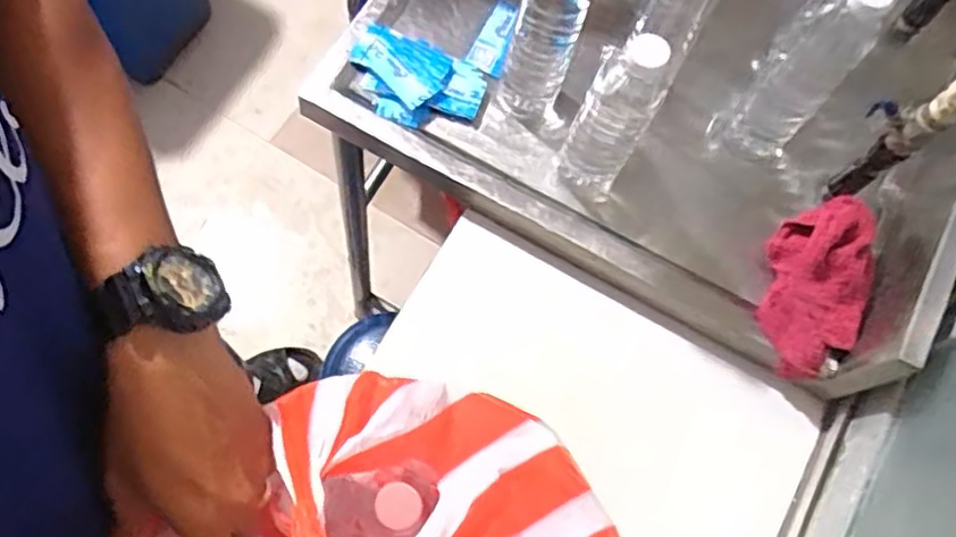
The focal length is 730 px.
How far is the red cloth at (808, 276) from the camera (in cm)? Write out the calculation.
Edge pixels: (829, 198), (802, 379)
Physical size ≈ 17.6 cm
Apparent size = √((829 - 802)² + (379 - 198)²) = 183 px
Depth = focal length · physical size / apparent size = 730 · 17.6 / 183 = 70.2 cm
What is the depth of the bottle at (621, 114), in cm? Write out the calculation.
Edge pixels: (654, 33), (581, 187)
Physical size ≈ 15.5 cm
Apparent size = √((654 - 581)² + (187 - 33)²) = 170 px
Depth = focal length · physical size / apparent size = 730 · 15.5 / 170 = 66.6 cm
